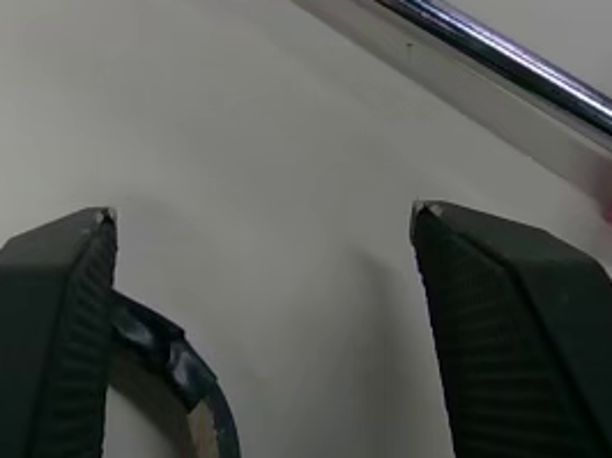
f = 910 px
Q: Depth reading at the spot at (x=182, y=258)? Answer in inches. Answer in JSON.
A: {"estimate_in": 4.3}
Q: From the viewpoint of this shot, is the spot at (x=502, y=311) under 1 inch away? Answer in JSON.
A: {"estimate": false}
Q: Check which of the spot at (x=585, y=58) and the spot at (x=212, y=431) is farther from the camera. Answer in JSON.
A: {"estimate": "spot at (x=585, y=58)"}
Q: Tell me if the spot at (x=585, y=132) is nearer to the camera than 3 inches. Answer in JSON.
A: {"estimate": false}
Q: From this vantage point, how far off is the spot at (x=576, y=210)? Answer in inches. Answer in JSON.
A: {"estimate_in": 4.6}
Q: Can you tell how far the spot at (x=219, y=226) is from the camera? Answer in inches. Answer in JSON.
A: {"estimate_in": 4.4}
Q: Estimate the true distance between the spot at (x=585, y=58) and the spot at (x=219, y=226). Answer in inches. Answer in JSON.
A: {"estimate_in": 2.1}
Q: Could you work out the distance between the spot at (x=502, y=311) and the spot at (x=576, y=210)? Answer in inches. Answer in JSON.
A: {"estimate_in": 1.5}
